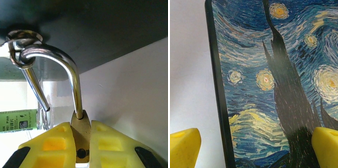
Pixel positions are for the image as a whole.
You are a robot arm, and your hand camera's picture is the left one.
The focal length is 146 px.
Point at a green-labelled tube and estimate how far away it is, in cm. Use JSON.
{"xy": [10, 121], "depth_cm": 31.4}
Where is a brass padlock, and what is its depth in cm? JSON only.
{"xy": [81, 140], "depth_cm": 8.0}
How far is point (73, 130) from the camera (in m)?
0.083
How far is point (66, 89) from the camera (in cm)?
17.0
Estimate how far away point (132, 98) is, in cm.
8.0
